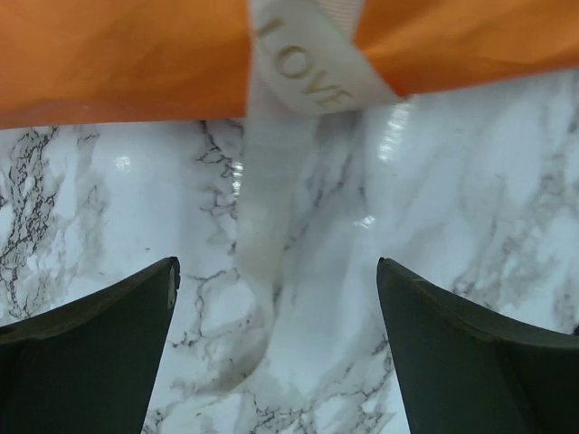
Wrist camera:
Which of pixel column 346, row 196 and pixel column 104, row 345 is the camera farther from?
Pixel column 346, row 196 is further away.

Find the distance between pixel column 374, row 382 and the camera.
Roughly 22.2 cm.

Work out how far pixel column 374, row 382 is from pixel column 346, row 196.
It comes to 12.9 cm.

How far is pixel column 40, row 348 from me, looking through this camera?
That's 6.8 cm.

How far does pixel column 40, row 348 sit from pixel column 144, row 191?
roughly 11.0 cm

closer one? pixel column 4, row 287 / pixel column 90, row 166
Going with pixel column 90, row 166.

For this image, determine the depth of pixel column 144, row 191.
It's about 16.9 cm away.

